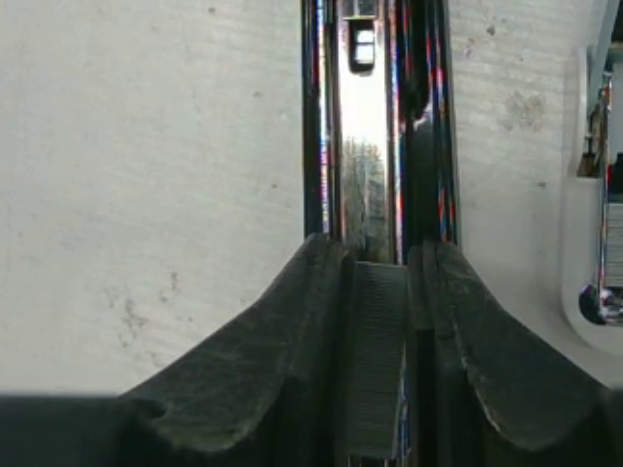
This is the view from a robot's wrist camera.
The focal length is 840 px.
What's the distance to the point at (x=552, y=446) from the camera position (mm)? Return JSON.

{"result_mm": 43}

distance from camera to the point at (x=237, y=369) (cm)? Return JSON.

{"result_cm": 8.9}

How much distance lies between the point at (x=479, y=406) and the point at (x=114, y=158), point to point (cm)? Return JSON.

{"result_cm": 14.8}

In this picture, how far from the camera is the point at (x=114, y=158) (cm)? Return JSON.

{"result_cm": 20.6}

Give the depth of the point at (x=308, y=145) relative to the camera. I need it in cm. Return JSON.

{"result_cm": 16.7}

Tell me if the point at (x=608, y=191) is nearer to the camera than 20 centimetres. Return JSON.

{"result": true}

